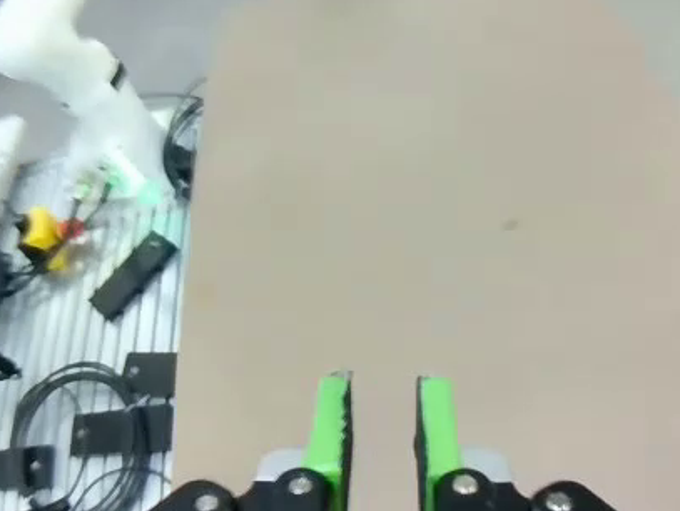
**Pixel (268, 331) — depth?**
roughly 59.3 centimetres

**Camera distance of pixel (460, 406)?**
roughly 49.9 centimetres

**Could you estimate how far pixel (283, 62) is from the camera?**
roughly 84.9 centimetres

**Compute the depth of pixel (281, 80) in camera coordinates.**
roughly 82.2 centimetres

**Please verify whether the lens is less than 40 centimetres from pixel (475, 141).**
no

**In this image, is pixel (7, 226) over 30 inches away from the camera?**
yes

